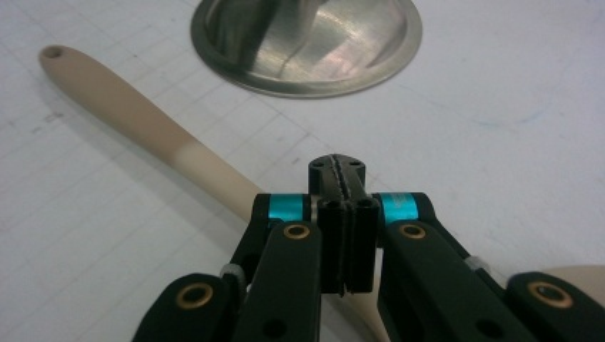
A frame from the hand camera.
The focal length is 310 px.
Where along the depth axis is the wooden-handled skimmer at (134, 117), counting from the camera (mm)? 148 mm.
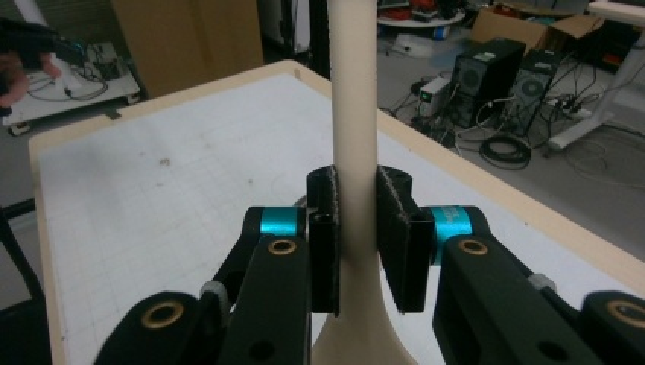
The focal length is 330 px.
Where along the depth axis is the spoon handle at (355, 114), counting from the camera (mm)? 90 mm.
